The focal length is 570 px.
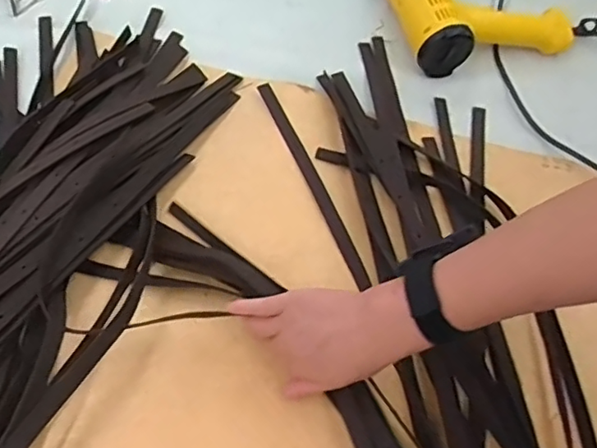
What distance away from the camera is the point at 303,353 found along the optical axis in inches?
17.90

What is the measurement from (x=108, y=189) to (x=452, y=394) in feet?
1.242

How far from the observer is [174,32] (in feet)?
2.372

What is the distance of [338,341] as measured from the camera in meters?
0.443

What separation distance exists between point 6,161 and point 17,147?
0.74 inches

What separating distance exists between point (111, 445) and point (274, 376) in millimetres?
156

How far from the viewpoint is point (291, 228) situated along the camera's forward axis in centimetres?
60.2

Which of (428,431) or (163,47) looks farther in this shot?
(163,47)

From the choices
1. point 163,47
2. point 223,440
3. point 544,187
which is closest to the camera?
point 223,440

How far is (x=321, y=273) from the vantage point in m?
0.585

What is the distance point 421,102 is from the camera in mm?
704

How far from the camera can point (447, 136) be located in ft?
2.238

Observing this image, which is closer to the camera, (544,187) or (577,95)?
(544,187)

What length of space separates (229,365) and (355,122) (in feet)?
1.017

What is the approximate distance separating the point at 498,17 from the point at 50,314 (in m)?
0.615

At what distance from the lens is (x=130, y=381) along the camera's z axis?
0.513 meters

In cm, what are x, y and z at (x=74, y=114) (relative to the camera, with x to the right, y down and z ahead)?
(-24.3, -11.6, 61.1)

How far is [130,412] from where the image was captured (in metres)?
0.498

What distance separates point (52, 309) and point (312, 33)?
1.585 feet

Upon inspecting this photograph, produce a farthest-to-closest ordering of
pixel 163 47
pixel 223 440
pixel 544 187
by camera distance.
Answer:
1. pixel 163 47
2. pixel 544 187
3. pixel 223 440

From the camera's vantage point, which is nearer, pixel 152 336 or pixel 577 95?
pixel 152 336

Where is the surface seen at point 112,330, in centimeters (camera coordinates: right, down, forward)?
(-16.7, 9.5, 49.7)

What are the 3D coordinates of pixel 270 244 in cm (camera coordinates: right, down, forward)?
(-3.0, 2.3, 58.9)
